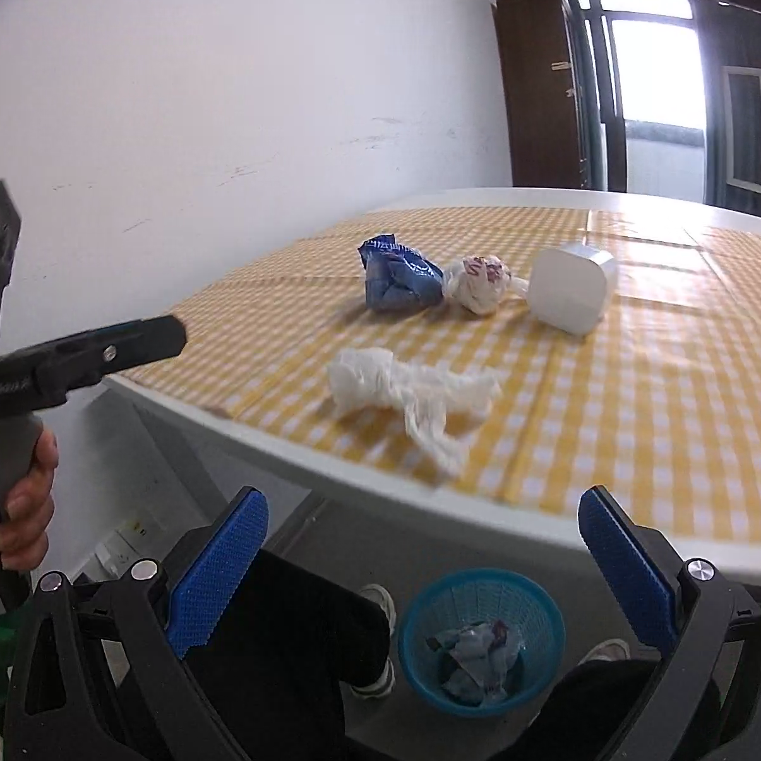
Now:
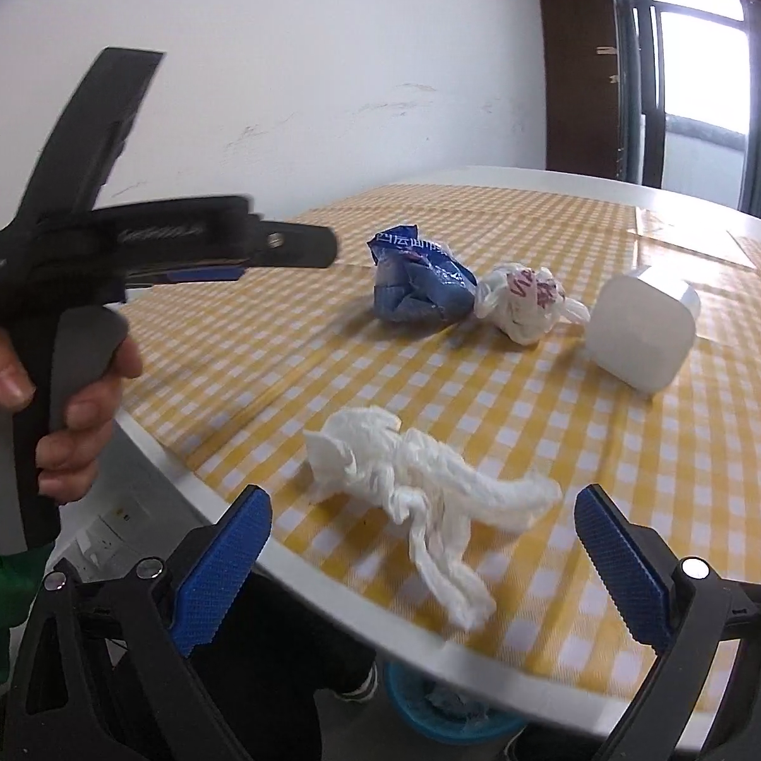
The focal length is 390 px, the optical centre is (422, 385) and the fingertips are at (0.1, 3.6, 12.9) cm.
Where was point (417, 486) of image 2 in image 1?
[408, 385]
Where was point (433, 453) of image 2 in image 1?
[416, 368]
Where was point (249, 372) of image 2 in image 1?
[272, 354]
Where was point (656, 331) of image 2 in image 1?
[579, 288]
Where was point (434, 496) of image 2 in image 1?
[420, 397]
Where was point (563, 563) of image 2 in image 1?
[516, 436]
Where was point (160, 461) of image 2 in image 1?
[206, 419]
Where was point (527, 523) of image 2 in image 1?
[487, 409]
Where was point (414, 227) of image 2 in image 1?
[392, 236]
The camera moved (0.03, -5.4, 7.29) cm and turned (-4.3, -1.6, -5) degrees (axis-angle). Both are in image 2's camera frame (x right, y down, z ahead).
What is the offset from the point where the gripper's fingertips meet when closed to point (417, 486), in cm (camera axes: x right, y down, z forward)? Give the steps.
Same point in image 1: (408, 385)
Lens distortion: small
With the camera's turn undone = (408, 385) rotated by (4.3, 1.6, 5) degrees = (420, 355)
Disparity in y = 355 − 486 = -131 px
Pixels from centre = 355 − 385 = -30 px
Depth = (focal length × move down − pixels from centre × move ahead) ÷ disparity = (390 × (-5.4) − (-30) × 7.29) ÷ (-131) = (-2106 − (-218.7)) ÷ (-131) = -1887.3 ÷ (-131) = 14.4 cm
Right of the camera = (x − centre x) × depth ÷ focal length = (417 − 422) × 14.4 ÷ 390 = -0.2 cm
Down from the camera = (y − centre y) × depth ÷ focal length = (486 − 385) × 14.4 ÷ 390 = 3.7 cm
From the fingertips = (right, down, depth) − fingertips = (-0.2, 3.7, 14.4) − (0.1, 3.6, 12.9) = (-0.3, 0.1, 1.5) cm
Between the fingers? maybe
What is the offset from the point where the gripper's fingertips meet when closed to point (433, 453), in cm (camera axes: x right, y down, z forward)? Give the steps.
Same point in image 1: (416, 368)
Lens distortion: small
With the camera's turn undone = (416, 368) rotated by (4.3, 1.6, 5) degrees = (430, 339)
Disparity in y = 339 − 453 = -114 px
Pixels from centre = 339 − 385 = -46 px
Depth = (focal length × move down − pixels from centre × move ahead) ÷ disparity = (390 × (-5.4) − (-46) × 7.29) ÷ (-114) = (-2106 − (-335.34)) ÷ (-114) = -1770.66 ÷ (-114) = 15.5 cm
Right of the camera = (x − centre x) × depth ÷ focal length = (433 − 422) × 15.5 ÷ 390 = 0.4 cm
Down from the camera = (y − centre y) × depth ÷ focal length = (453 − 385) × 15.5 ÷ 390 = 2.7 cm
From the fingertips = (right, down, depth) − fingertips = (0.4, 2.7, 15.5) − (0.1, 3.6, 12.9) = (0.3, -0.9, 2.6) cm
Between the fingers? no
